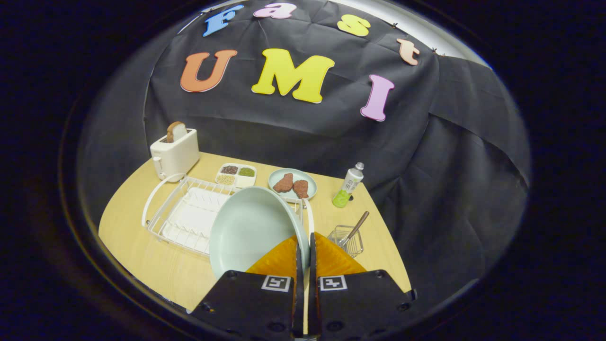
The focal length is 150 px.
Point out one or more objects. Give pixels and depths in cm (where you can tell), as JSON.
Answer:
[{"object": "rack", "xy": [182, 215], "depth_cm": 32.8}, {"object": "pale green round ceramic plate", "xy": [251, 227], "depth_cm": 18.8}, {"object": "table", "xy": [142, 246]}]

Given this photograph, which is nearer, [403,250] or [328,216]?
[328,216]

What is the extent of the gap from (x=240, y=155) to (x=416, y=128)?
1.08 m

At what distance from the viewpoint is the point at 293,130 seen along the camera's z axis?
28.56 inches

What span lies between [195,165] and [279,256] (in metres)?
0.69

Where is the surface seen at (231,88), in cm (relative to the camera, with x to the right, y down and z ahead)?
(-36.2, -47.2, 54.3)

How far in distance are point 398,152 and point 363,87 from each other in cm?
50.6

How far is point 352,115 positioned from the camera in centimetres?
69.7

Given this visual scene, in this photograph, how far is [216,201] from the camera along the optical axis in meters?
0.43

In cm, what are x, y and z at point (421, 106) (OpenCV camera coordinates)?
(72.2, -49.4, 65.3)

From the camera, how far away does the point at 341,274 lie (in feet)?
0.23

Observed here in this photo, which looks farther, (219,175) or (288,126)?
(288,126)

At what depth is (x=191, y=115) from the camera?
0.57 metres

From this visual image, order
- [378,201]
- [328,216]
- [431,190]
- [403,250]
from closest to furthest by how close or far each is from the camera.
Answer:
[328,216]
[431,190]
[403,250]
[378,201]

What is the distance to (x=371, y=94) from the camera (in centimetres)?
62.8

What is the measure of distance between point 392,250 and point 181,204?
29.55 inches

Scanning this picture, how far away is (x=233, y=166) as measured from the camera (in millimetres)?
637

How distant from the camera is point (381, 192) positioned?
1.00m
